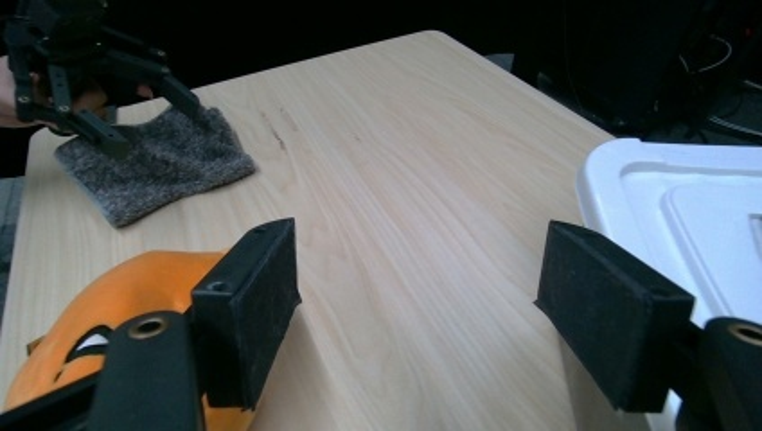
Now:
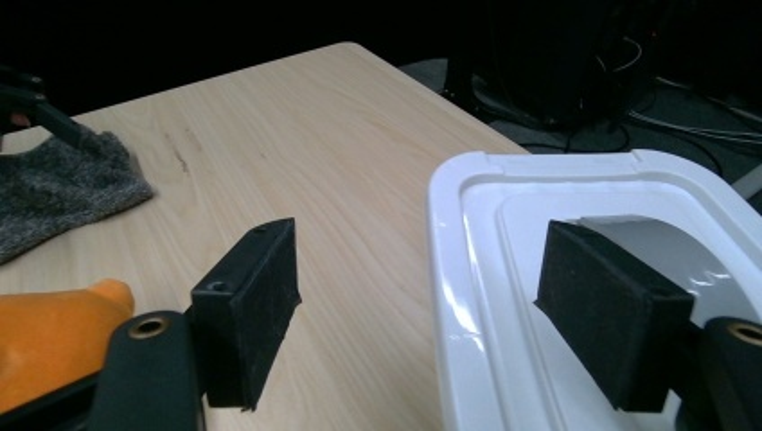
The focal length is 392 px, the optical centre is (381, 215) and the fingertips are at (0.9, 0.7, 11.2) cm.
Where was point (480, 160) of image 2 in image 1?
[636, 147]
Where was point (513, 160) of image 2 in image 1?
[672, 150]
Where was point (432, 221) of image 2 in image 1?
[597, 206]
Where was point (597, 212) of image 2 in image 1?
out of view
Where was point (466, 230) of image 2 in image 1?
[633, 218]
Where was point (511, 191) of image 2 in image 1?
[673, 181]
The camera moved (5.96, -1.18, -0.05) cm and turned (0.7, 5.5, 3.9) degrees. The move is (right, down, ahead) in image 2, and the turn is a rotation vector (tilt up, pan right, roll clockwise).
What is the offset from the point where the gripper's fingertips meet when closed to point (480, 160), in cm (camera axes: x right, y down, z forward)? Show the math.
In image 1: (636, 147)
Lens distortion: small
Without the rotation = (636, 147) rotated by (-0.7, -5.5, -3.9) degrees = (580, 140)
Parallax in x = 580 - 480 = 100 px
Pixels from centre = 580 - 381 = 199 px
Depth = (focal length * move right - pixels from centre * move ahead) / parallax = (392 * 5.96 - 199 * (-0.05)) / 100 = (2336.32 - (-9.95)) / 100 = 2346.27 / 100 = 23.5 cm
Right of the camera = (x - centre x) * depth / focal length = (480 - 381) * 23.5 / 392 = 5.9 cm
Down from the camera = (y - centre y) * depth / focal length = (160 - 215) * 23.5 / 392 = -3.3 cm
From the fingertips = (right, down, depth) - fingertips = (5.9, -3.3, 23.5) - (0.9, 0.7, 11.2) = (5.0, -4.0, 12.3) cm
Would closing now pinch that exact spot? no
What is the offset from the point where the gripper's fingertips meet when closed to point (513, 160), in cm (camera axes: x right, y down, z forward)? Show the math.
In image 1: (672, 150)
Lens distortion: small
Without the rotation = (672, 150) rotated by (-0.7, -5.5, -3.9) degrees = (612, 142)
Parallax in x = 612 - 513 = 99 px
Pixels from centre = 612 - 381 = 231 px
Depth = (focal length * move right - pixels from centre * move ahead) / parallax = (392 * 5.96 - 231 * (-0.05)) / 99 = (2336.32 - (-11.55)) / 99 = 2347.87 / 99 = 23.7 cm
Right of the camera = (x - centre x) * depth / focal length = (513 - 381) * 23.7 / 392 = 8.0 cm
Down from the camera = (y - centre y) * depth / focal length = (160 - 215) * 23.7 / 392 = -3.3 cm
From the fingertips = (right, down, depth) - fingertips = (8.0, -3.3, 23.7) - (0.9, 0.7, 11.2) = (7.1, -4.0, 12.5) cm
Would closing now pinch that exact spot? no
